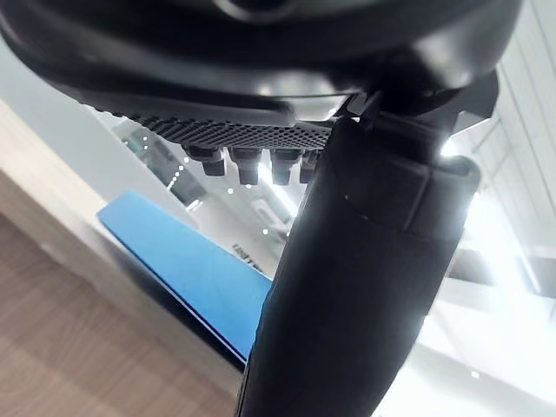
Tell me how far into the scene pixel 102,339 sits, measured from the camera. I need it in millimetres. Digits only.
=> 468
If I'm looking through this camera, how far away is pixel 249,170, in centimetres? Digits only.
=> 14.1
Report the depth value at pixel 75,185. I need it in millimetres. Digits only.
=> 319
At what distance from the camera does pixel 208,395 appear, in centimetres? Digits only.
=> 55.1
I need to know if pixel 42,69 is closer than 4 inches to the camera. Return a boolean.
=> true
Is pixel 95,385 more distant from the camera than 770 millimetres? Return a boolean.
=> false
